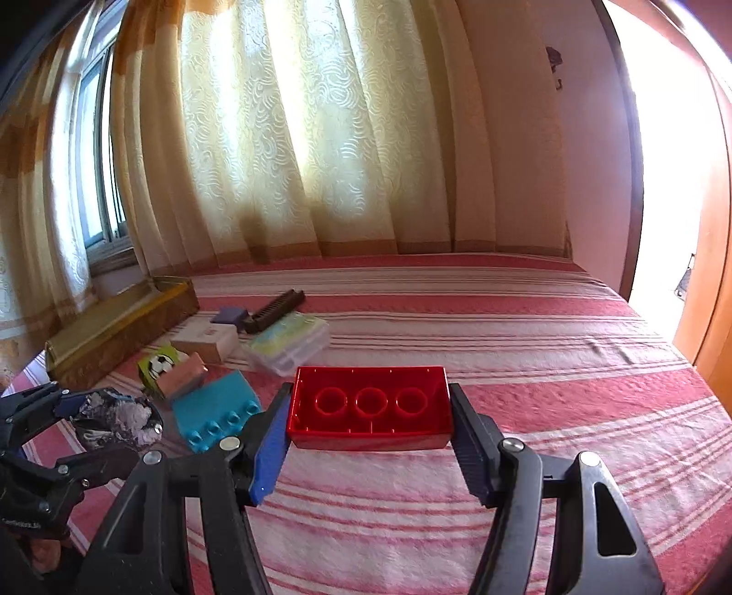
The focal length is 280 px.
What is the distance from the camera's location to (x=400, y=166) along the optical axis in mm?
459

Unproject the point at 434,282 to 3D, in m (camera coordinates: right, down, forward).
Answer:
(0.096, -0.049, 0.406)

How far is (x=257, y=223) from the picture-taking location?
0.55 meters

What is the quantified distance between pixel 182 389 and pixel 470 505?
0.666 feet

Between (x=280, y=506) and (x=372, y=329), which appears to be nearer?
(x=280, y=506)

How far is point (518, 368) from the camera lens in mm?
221

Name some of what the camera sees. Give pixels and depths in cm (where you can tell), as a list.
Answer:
- pouch (117,418)
- dark comb-like bar (274,311): 33.7 cm
- gold box (119,325)
- red toy brick (369,409): 9.9 cm
- teal brick (215,409): 16.4 cm
- clear plastic case (288,343)

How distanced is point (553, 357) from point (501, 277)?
207mm

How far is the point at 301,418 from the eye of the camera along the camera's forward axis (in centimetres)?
9.4

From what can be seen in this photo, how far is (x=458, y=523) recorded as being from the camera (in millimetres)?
115

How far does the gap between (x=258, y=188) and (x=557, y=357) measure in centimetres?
57.4

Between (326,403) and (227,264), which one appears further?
(227,264)

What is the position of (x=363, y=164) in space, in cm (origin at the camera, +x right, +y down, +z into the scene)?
(-1.1, -26.4, 44.3)

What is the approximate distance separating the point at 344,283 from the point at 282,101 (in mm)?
375

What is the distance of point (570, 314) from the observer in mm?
288

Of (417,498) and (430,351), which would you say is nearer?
(417,498)

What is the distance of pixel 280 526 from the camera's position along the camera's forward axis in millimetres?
120

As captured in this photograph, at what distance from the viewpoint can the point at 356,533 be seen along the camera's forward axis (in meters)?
0.12
